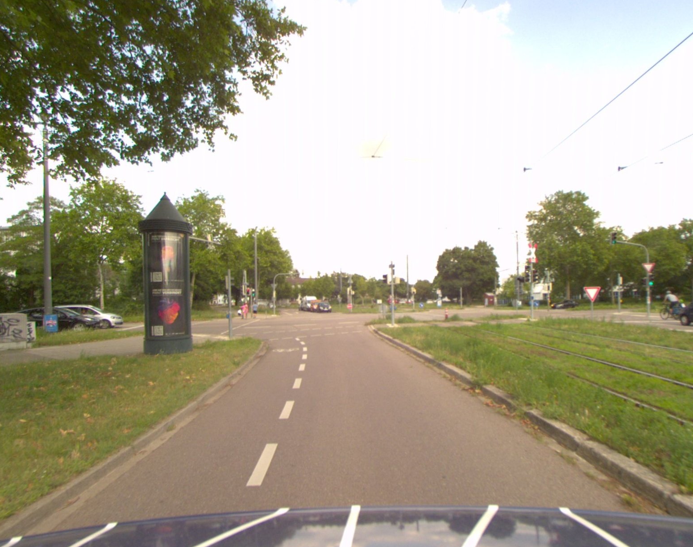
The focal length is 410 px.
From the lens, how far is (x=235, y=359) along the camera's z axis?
11428 millimetres

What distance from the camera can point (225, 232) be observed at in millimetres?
47639

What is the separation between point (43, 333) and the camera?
760 inches

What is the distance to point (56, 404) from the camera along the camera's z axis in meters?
6.43

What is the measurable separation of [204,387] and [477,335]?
12.0 metres

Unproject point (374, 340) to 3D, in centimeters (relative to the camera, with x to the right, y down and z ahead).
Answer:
(110, 263, 1565)

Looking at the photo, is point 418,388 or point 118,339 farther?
point 118,339

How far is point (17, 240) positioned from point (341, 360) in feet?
147

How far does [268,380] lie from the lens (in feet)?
29.2

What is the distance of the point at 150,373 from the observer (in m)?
9.29

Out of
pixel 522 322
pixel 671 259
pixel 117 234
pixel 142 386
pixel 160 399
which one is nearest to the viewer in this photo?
pixel 160 399

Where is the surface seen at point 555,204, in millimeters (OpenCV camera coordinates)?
(32243, -10399, 62572)

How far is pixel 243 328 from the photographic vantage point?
83.8 feet

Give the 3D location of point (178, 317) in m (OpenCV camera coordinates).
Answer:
(-5.52, 1.49, 13.46)

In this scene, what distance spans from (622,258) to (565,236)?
12.5m

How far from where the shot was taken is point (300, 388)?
26.0ft

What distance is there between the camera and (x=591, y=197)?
61.9m

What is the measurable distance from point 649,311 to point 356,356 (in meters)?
33.3

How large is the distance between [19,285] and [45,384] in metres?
46.5

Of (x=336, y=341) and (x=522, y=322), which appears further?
(x=522, y=322)

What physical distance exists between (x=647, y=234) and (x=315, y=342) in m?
79.9

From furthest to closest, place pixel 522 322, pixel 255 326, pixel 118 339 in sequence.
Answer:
pixel 255 326, pixel 522 322, pixel 118 339

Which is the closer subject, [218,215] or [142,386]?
[142,386]
